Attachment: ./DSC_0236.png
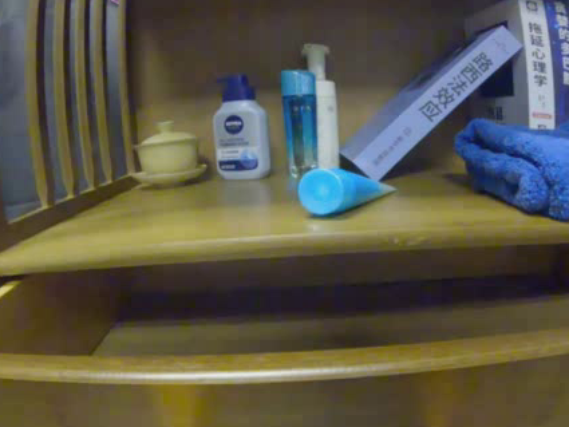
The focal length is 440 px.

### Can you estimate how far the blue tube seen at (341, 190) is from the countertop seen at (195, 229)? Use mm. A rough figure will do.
99

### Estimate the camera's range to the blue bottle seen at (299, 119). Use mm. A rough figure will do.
511

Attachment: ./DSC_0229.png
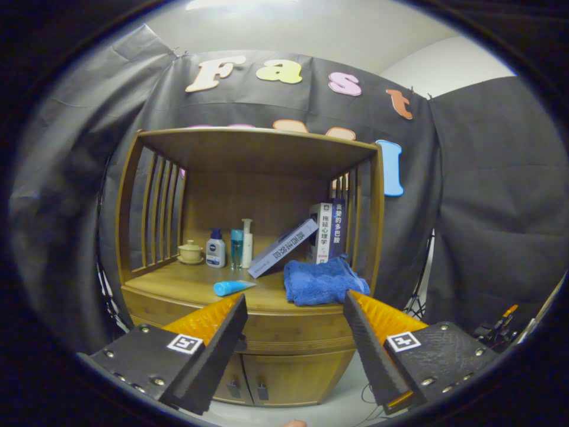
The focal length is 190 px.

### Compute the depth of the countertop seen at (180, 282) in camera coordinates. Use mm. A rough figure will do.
413

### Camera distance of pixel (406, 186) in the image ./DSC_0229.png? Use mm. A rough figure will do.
768

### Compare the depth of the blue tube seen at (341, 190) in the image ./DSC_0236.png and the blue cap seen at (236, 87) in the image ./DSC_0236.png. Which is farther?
blue cap

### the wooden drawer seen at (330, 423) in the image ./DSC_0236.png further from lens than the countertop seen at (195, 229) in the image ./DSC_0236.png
no

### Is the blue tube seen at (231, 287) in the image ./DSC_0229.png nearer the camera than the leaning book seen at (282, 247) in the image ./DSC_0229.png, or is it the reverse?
blue tube

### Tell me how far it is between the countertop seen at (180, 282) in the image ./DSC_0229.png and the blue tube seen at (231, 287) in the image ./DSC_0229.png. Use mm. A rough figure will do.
155

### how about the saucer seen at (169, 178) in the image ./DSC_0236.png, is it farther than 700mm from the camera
no

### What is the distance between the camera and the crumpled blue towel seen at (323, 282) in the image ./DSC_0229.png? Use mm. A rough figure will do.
357

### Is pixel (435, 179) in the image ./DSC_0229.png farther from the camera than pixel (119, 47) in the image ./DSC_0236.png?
yes

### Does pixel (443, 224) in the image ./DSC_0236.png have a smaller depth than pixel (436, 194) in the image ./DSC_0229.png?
yes

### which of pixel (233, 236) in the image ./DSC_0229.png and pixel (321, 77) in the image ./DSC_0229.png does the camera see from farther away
pixel (321, 77) in the image ./DSC_0229.png

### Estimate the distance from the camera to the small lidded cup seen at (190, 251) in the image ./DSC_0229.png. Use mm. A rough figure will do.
562

